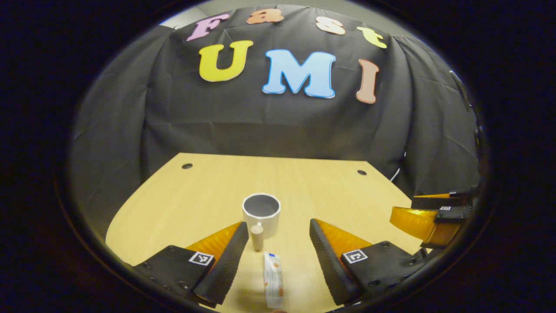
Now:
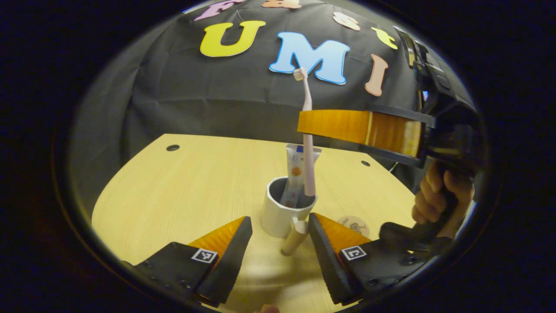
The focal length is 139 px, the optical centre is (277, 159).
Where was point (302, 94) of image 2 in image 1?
[295, 113]
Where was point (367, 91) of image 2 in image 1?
[359, 100]
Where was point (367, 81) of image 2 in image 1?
[358, 90]
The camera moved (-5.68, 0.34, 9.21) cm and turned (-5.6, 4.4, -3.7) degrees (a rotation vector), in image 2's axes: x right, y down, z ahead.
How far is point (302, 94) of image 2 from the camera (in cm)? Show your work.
Match in image 1: (295, 113)
Lens distortion: too large to triangulate
Depth by eye ≈ 60.5 cm
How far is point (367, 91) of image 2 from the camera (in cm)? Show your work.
Match in image 1: (359, 100)
Lens distortion: too large to triangulate
Depth by eye ≈ 52.8 cm
